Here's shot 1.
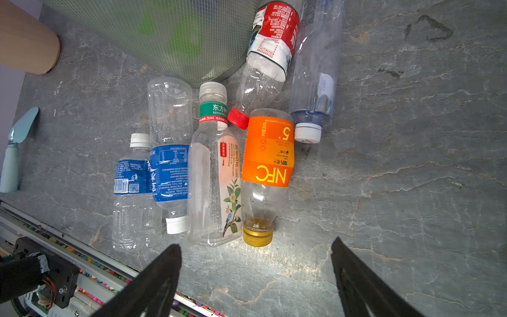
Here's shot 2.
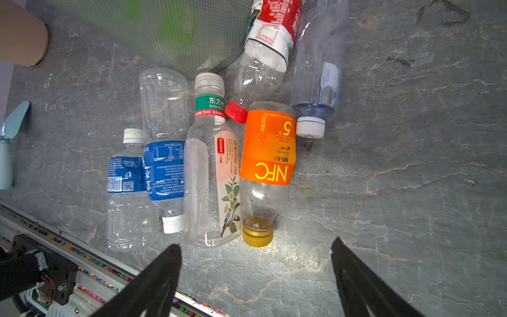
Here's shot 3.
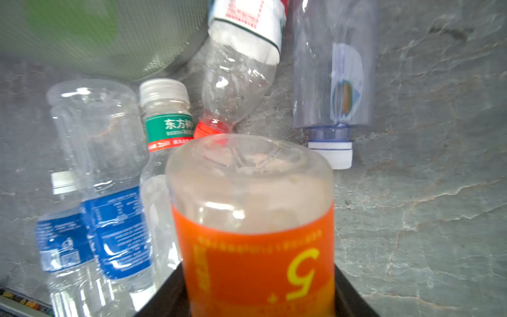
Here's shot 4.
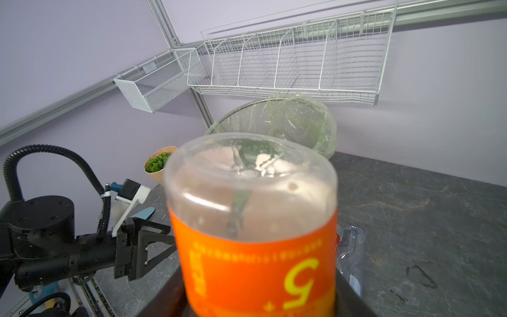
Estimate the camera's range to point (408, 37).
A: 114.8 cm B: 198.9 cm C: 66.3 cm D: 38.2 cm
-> D
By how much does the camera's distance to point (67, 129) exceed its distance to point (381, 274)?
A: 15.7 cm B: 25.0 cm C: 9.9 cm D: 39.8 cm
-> A
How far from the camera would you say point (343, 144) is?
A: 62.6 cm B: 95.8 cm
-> A
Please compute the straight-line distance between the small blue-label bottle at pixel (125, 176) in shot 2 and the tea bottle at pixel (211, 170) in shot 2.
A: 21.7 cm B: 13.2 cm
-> B
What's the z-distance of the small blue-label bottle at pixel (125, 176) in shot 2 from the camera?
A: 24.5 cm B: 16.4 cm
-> A
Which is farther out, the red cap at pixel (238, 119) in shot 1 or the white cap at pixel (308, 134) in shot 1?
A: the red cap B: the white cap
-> A
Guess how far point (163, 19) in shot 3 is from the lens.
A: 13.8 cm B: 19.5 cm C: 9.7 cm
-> A
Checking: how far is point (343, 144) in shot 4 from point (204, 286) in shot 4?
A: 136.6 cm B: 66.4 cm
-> B
